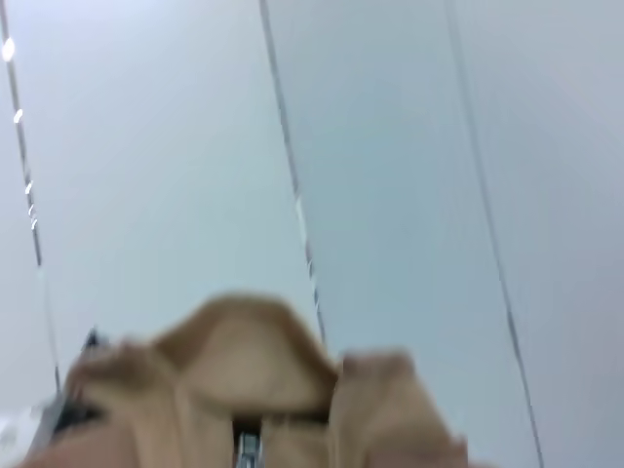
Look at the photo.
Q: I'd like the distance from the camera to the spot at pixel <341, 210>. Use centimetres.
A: 90.9 centimetres, roughly.
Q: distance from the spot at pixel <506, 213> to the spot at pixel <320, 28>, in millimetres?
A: My estimate is 432 millimetres.
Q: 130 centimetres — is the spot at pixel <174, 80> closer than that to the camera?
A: Yes
